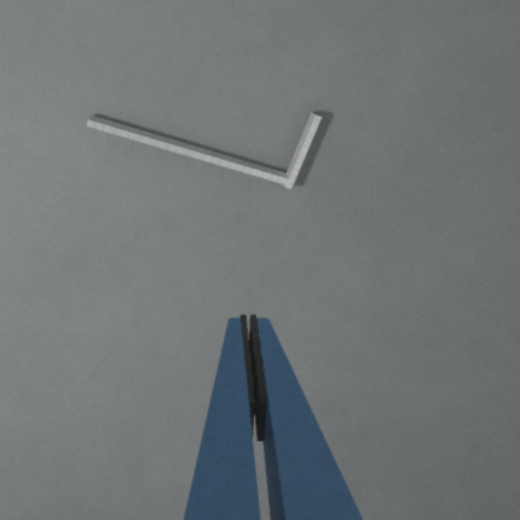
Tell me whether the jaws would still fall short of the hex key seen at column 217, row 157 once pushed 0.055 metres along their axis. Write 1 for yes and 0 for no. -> 1
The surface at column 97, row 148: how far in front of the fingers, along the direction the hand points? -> 11.6 centimetres.
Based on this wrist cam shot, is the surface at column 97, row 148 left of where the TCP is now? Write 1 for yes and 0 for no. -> 1
